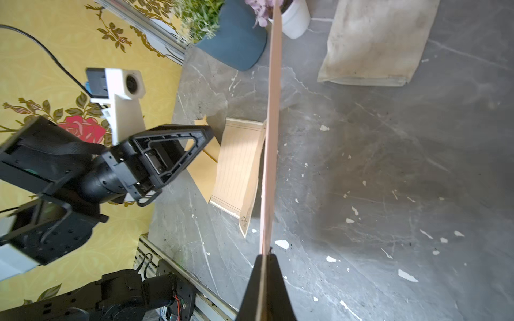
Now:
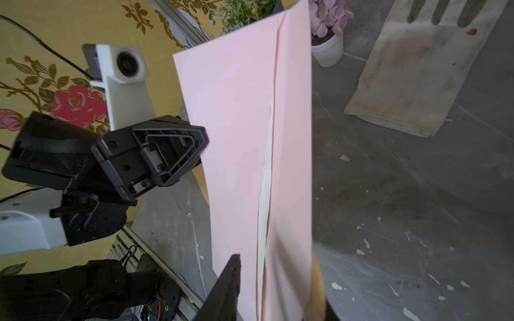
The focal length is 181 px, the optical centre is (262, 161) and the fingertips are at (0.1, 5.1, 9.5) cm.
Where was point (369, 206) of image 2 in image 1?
[353, 172]
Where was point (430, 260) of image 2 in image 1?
[421, 215]
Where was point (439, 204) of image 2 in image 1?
[423, 154]
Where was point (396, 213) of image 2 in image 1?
[381, 173]
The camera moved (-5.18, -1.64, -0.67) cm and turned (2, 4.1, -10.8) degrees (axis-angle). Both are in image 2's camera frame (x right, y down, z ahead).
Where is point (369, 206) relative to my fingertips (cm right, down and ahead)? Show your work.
In image 1: (353, 172)
Lens distortion: small
Without the rotation = (353, 172) rotated by (-2, -4.1, 10.8) degrees = (334, 193)
Shift in x = 334 − 369 = -35 px
Pixels from centre = 334 − 262 = 72 px
Depth = (focal length × move right − pixels from centre × move ahead) / shift = (181 × (-5.18) − 72 × (-0.67)) / (-35) = (-937.58 − (-48.24)) / (-35) = -889.34 / (-35) = 25.4 cm
Right of the camera ≈ 14.9 cm
Down from the camera ≈ 5.9 cm
Offset = (right, down, depth) − fingertips = (14.9, 5.9, 25.4) − (0.1, 5.1, 9.5) = (14.8, 0.8, 15.9) cm
Between the fingers? no
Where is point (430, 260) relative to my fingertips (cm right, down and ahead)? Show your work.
In image 1: (421, 215)
Lens distortion: small
Without the rotation = (421, 215) rotated by (-2, -4.1, 10.8) degrees = (389, 245)
Shift in x = 389 − 430 = -41 px
Pixels from centre = 389 − 262 = 127 px
Depth = (focal length × move right − pixels from centre × move ahead) / shift = (181 × (-5.18) − 127 × (-0.67)) / (-41) = (-937.58 − (-85.09)) / (-41) = -852.49 / (-41) = 20.8 cm
Right of the camera ≈ 19.4 cm
Down from the camera ≈ 10.7 cm
Offset = (right, down, depth) − fingertips = (19.4, 10.7, 20.8) − (0.1, 5.1, 9.5) = (19.3, 5.6, 11.3) cm
Between the fingers? no
